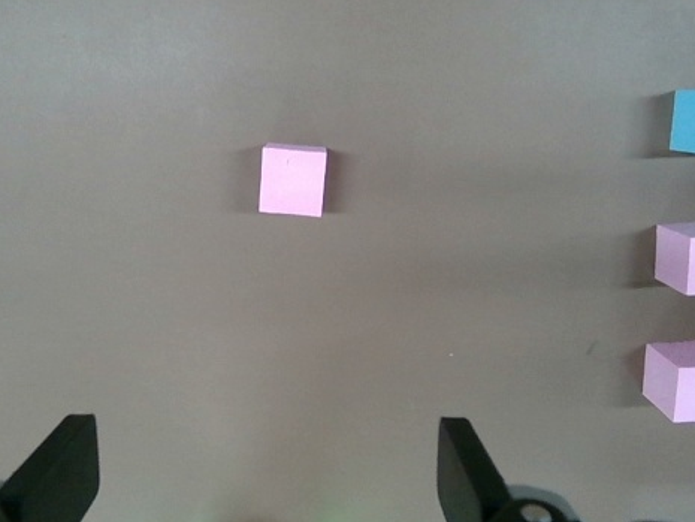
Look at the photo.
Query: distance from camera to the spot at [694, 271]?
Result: 0.585 m.
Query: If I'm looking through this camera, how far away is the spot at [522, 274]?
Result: 0.642 m.
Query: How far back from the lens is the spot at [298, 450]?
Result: 0.689 m.
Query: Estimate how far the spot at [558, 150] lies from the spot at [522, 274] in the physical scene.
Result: 0.136 m.
